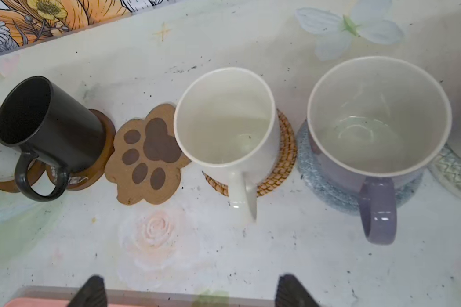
Please report the left/right offset of the grey-blue woven coaster seen at <337, 198> from the gripper.
Answer: right by 13.8 cm
To get my fingers lined up with the rattan coaster seen at <282, 170>, which way and how far do I move sideways?
Answer: right by 9.6 cm
Work out how far the gripper fingertips are from the lavender mug.
Answer: 25.8 cm
How far forward must the end effector still travel before its fingertips come level with the rattan coaster seen at <282, 170>?
Answer: 18.5 cm
